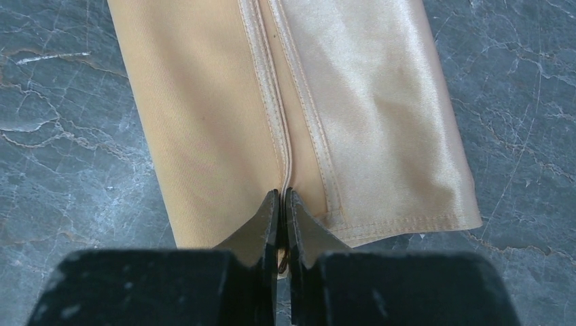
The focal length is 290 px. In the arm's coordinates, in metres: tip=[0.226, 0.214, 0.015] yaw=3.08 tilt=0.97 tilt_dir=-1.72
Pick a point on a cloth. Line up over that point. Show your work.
Cloth: pixel (293, 98)
Where the gripper would land: (281, 196)
Error right in the picture ~ 0.005 m
Error up in the picture ~ 0.052 m
Picture right, in the arm's axes = (cos(yaw), sin(yaw)) = (cos(3.08), sin(3.08)) = (-0.998, 0.062)
Picture up, in the arm's axes = (-sin(yaw), cos(yaw)) = (-0.062, -0.998)
Move = error right * picture right + error up * picture up = 0.005 * (-0.998, 0.062) + 0.052 * (-0.062, -0.998) = (-0.008, -0.052) m
Target = tip + move = (0.226, 0.214) + (-0.008, -0.052) = (0.218, 0.162) m
Length of the move = sqrt((-0.008)**2 + (-0.052)**2) = 0.053 m
Lined up already (within 0.02 m)? 0.053 >= 0.02, so no
